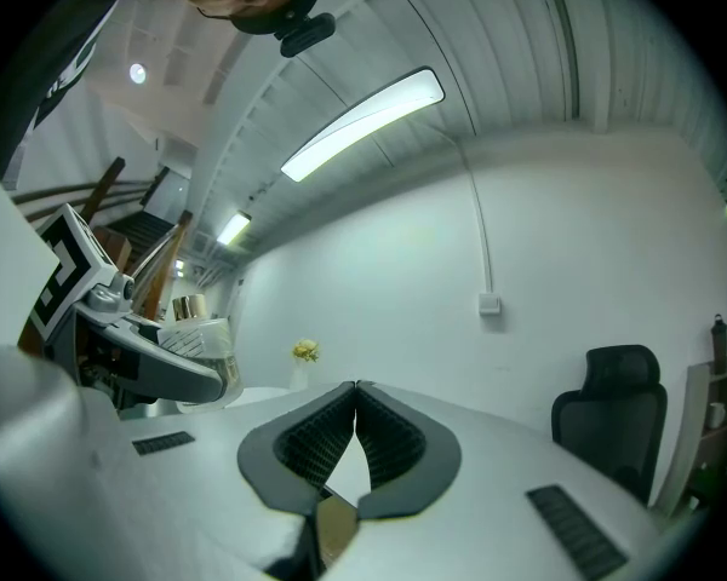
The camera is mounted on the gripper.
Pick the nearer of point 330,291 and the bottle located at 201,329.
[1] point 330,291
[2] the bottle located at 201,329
2
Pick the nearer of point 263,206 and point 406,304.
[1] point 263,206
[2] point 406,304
2
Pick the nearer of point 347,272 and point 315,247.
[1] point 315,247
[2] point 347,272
2
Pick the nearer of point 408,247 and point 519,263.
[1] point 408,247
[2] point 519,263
2
